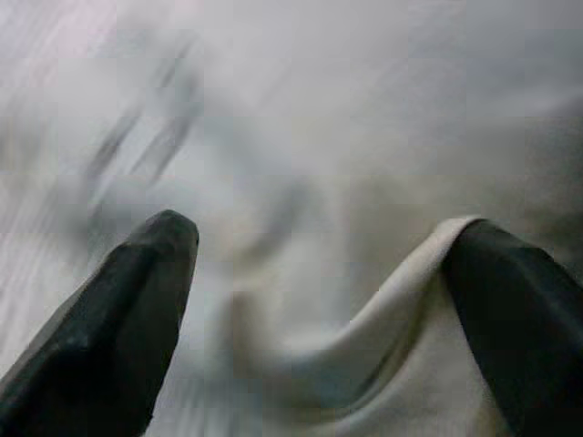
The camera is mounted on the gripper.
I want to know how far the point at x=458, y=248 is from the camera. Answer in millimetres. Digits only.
88
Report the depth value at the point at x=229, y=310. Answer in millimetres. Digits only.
108
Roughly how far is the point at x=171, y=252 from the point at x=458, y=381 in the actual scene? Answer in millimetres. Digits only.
71
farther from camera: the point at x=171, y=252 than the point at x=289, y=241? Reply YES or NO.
NO
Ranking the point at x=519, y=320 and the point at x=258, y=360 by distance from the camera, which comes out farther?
point at x=258, y=360
